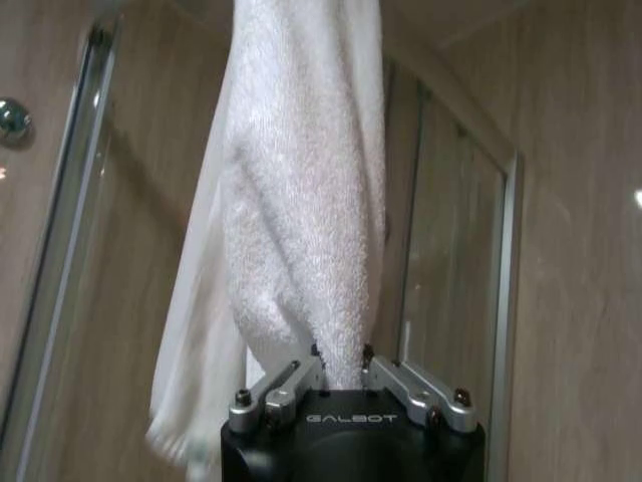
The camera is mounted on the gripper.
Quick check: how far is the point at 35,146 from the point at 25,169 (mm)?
52
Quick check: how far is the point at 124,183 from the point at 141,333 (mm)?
357
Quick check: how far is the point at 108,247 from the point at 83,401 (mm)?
337
